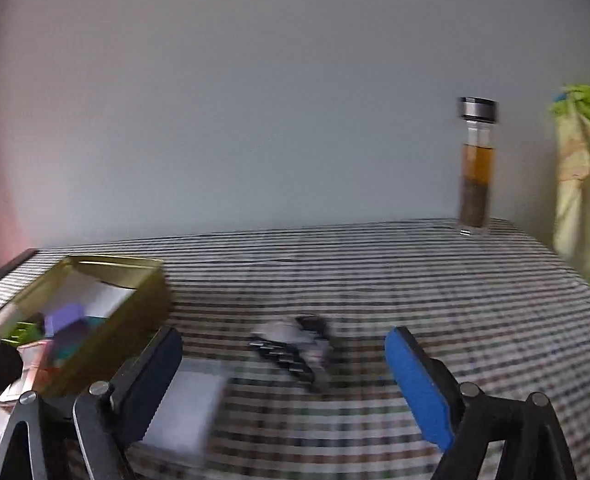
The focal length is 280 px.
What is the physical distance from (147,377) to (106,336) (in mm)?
145

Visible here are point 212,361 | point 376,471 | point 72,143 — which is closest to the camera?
point 376,471

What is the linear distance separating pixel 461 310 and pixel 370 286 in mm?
102

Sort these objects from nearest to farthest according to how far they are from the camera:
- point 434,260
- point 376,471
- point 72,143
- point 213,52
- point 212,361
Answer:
point 376,471, point 212,361, point 434,260, point 213,52, point 72,143

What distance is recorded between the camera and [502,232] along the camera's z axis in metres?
0.39

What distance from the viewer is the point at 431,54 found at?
34.3cm

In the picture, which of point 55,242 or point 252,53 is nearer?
point 252,53

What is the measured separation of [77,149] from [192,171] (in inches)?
11.02

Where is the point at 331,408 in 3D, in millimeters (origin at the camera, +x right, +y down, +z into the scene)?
(25, 112, 164)

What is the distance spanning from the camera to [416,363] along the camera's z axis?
8.2 cm

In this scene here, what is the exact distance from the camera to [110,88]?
1.249ft

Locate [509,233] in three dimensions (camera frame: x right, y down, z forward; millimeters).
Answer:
(372, -16, 385)

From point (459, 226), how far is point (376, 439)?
39.2 cm

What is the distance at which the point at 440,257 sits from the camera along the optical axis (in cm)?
33.5

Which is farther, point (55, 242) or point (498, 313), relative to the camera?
point (55, 242)

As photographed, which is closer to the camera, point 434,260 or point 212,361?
point 212,361

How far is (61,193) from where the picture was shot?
0.47 metres

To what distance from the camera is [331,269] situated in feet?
1.09

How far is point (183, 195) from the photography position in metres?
0.46

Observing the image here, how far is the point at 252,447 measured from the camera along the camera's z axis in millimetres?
138

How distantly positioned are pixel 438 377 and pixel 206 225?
1.517 ft

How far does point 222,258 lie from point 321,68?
1.046 ft

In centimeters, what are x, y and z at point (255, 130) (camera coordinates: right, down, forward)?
(-6.0, -17.1, 41.4)
